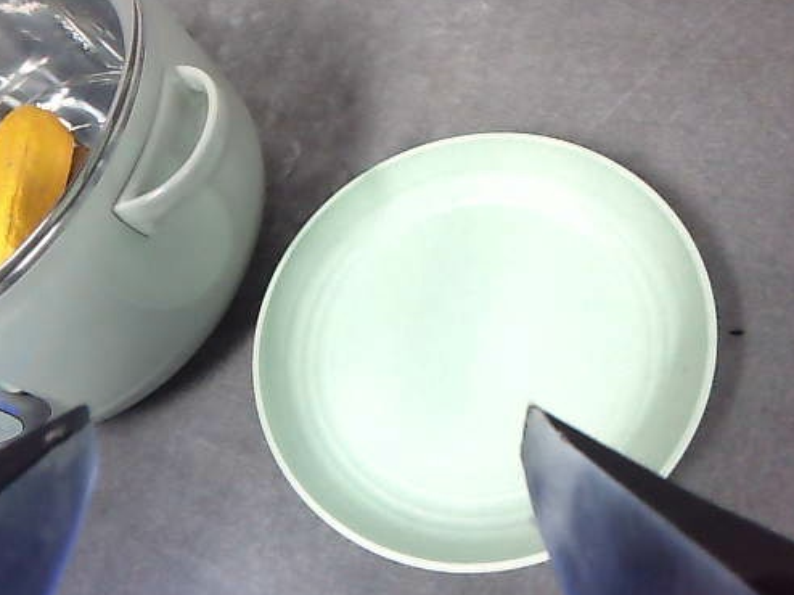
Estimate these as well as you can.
[request] Viewing the camera frame correctly, on which side of the gripper is the lid, right or left? Return JSON.
[reply] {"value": "left"}
[request] Pushing the lid rightward: does that bring it nearer the image centre? Return JSON.
[reply] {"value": "yes"}
